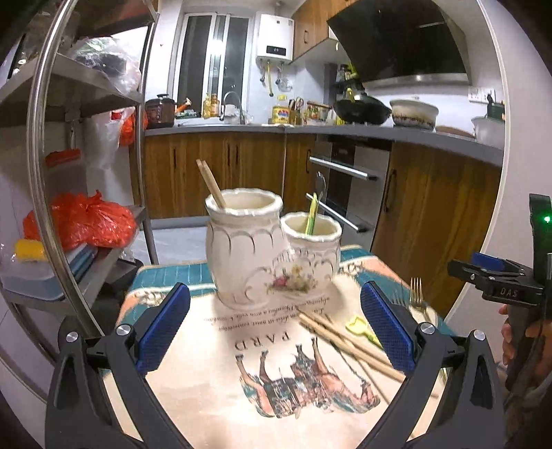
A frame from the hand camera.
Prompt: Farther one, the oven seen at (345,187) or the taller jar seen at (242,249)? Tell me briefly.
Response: Farther: the oven

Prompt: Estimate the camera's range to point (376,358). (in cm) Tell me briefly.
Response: About 18.1 cm.

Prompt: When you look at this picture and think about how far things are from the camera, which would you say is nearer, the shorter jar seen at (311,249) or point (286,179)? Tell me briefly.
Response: The shorter jar seen at (311,249) is the nearer one.

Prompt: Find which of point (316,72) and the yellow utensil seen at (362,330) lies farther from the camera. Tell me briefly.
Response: Point (316,72) sits farther back.

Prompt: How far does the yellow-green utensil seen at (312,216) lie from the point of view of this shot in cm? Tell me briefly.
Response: The yellow-green utensil seen at (312,216) sits about 29.4 cm away.

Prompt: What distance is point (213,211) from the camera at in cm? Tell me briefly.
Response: I'd estimate 20.3 cm.

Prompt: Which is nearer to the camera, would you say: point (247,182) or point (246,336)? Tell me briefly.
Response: That would be point (246,336).

